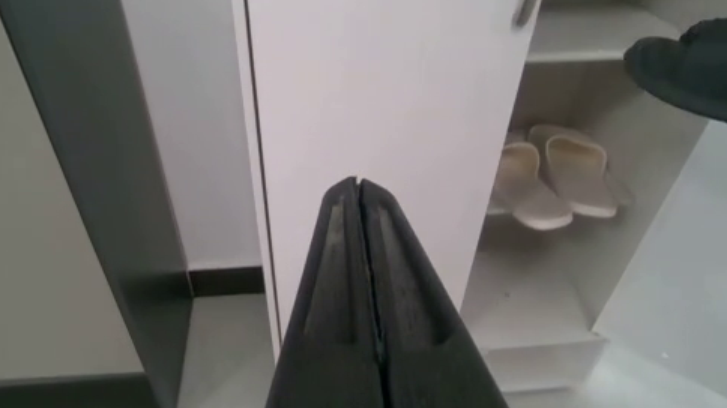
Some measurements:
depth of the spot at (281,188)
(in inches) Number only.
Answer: 19.0
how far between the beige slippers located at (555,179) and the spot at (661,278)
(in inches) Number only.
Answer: 6.8
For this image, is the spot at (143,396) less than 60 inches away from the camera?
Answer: Yes.
